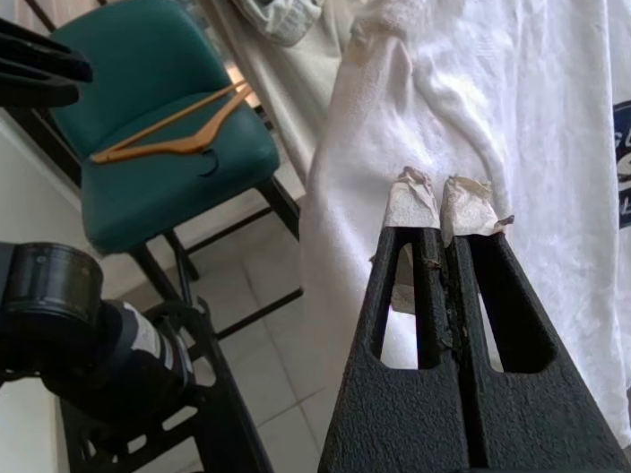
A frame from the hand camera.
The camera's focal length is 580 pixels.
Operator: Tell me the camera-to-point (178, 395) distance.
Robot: Maybe 52.8 cm.
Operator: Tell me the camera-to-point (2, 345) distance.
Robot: Maybe 43.1 cm.
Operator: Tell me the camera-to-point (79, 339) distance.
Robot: Maybe 44.1 cm.
